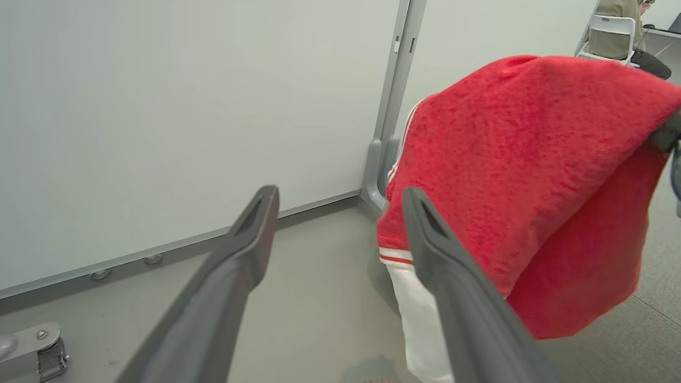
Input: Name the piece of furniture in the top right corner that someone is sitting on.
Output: a white chair
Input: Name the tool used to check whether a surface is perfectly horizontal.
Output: a spirit level
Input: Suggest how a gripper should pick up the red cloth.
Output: pinch a fold of the fabric and lift gently
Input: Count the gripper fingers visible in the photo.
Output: two
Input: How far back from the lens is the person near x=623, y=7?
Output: 220.7 cm or so.
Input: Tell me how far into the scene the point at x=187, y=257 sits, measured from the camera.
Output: I'd estimate 71.0 cm.
